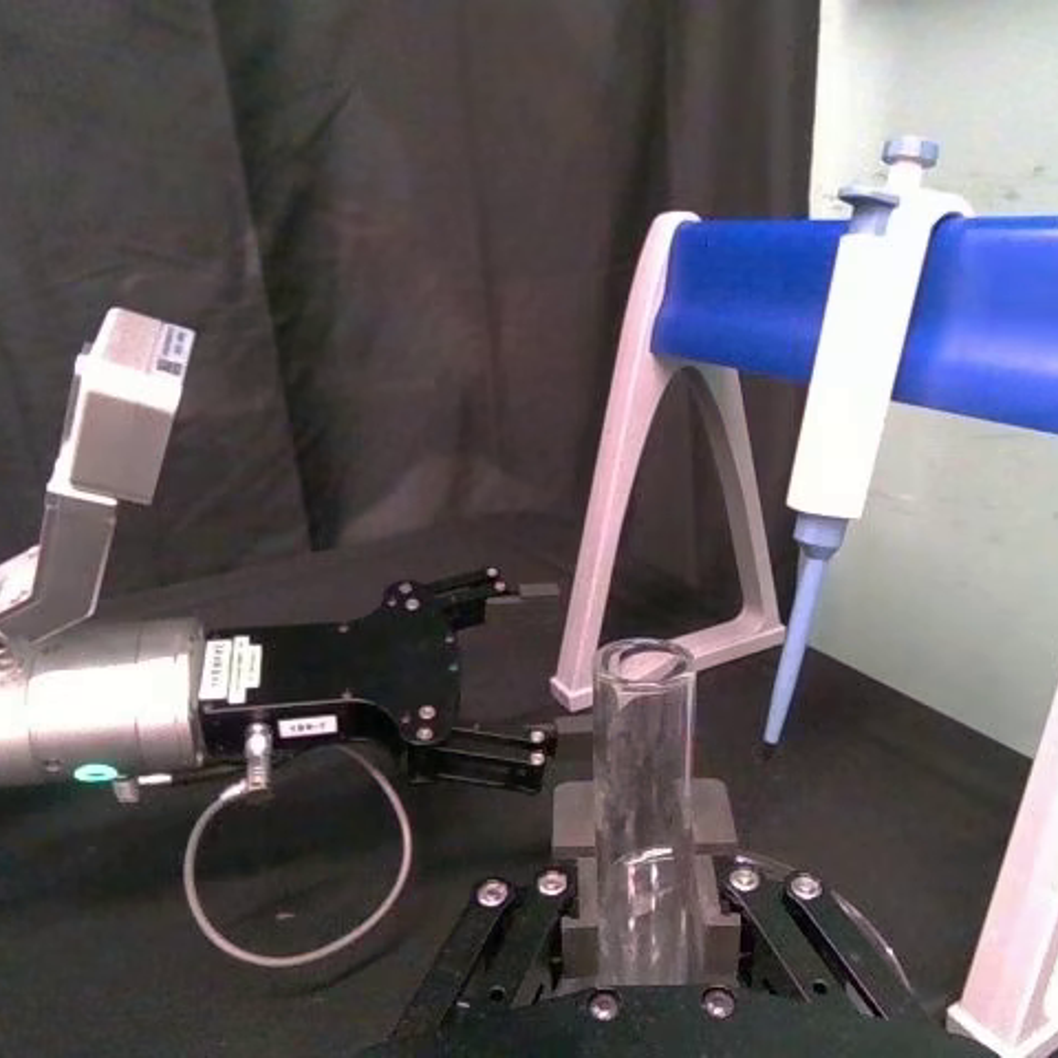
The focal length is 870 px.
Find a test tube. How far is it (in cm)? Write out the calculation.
Pixel: (646, 682)
Endpoints: (596, 813), (691, 811)
Apparent span = √((691 − 596)² + (813 − 811)²) = 95 px
Actual span ≈ 1.5 cm
Distance = focal length × actual span / apparent span = 870 × 1.5 / 95 = 13.7 cm
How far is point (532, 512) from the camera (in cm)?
83.9
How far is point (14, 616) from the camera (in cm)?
27.2
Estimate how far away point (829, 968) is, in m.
0.126
